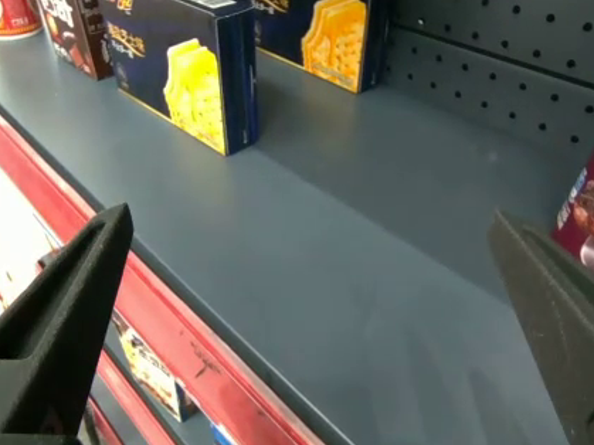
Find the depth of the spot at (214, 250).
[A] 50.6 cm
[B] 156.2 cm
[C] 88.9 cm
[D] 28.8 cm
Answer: D
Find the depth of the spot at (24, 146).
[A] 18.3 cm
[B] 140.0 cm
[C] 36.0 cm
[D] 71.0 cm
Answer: C
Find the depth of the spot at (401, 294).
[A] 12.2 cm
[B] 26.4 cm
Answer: B
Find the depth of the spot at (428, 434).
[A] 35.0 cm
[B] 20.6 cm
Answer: B
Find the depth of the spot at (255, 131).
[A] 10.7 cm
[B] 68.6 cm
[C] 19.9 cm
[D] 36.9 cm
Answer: D
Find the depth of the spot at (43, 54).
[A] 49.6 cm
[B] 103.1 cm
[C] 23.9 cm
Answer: A
